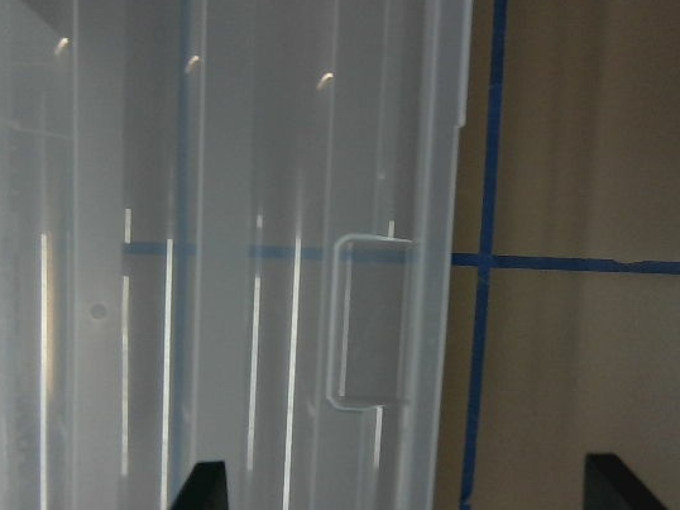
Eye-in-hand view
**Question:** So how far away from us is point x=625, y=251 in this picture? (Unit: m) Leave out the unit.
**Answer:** 0.457

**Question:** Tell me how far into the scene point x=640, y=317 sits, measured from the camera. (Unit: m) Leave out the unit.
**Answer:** 0.461

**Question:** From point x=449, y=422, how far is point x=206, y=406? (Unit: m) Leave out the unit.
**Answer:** 0.199

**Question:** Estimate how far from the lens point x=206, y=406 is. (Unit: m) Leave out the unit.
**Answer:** 0.484

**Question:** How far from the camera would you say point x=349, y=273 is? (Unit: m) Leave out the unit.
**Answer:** 0.469

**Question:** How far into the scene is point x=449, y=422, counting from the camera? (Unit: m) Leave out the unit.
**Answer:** 0.477

